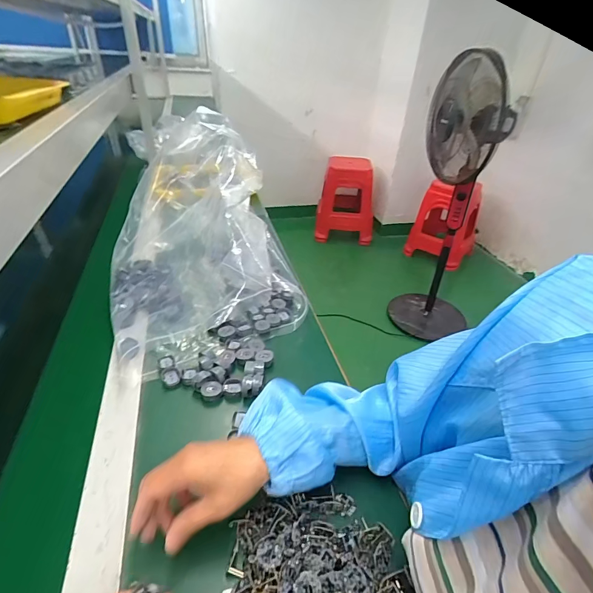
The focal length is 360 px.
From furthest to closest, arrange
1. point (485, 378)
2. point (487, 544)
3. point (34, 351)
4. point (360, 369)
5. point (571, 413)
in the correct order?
point (360, 369) → point (34, 351) → point (485, 378) → point (487, 544) → point (571, 413)

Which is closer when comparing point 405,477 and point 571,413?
point 571,413

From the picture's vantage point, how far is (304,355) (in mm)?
604

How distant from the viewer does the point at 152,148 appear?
1.274 metres

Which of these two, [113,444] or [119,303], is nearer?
[113,444]

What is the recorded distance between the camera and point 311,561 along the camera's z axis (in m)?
0.328

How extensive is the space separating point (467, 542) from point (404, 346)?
1492mm

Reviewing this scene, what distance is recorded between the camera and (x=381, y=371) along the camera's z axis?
66.34 inches

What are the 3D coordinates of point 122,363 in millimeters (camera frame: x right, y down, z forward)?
(-253, 98, 523)

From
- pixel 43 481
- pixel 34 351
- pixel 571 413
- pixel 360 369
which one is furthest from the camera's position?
pixel 360 369

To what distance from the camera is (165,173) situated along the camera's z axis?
41.76 inches

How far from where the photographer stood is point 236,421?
1.520ft

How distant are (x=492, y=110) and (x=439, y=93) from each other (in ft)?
0.961

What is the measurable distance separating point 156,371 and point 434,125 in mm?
1169

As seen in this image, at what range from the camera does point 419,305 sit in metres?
1.823

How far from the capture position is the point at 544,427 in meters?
0.215

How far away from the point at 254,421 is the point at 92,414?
0.265 meters

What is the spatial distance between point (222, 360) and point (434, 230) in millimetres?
2242

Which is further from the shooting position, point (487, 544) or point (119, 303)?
point (119, 303)

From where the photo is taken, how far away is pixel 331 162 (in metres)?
2.263

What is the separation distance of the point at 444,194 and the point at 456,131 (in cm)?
79.6

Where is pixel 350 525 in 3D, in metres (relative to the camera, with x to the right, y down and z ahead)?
(0.057, 0.243, 0.380)

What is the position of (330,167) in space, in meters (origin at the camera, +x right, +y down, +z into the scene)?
(0.215, -0.810, 2.256)
